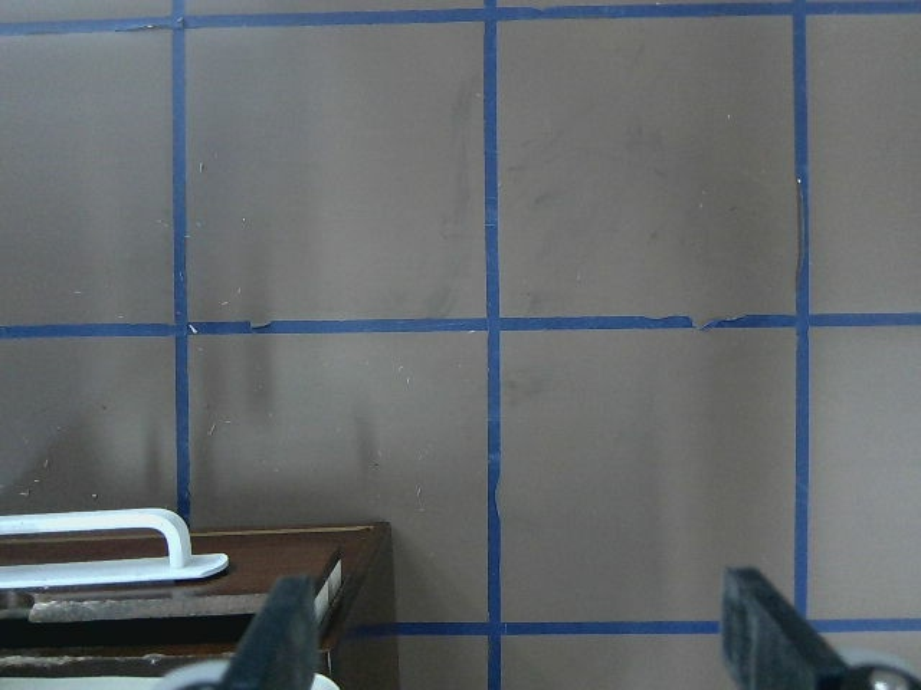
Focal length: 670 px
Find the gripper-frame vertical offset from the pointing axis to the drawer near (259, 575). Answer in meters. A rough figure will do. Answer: down 0.11
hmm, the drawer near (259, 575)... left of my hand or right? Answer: left
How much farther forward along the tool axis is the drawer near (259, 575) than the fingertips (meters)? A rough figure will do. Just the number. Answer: 0.25
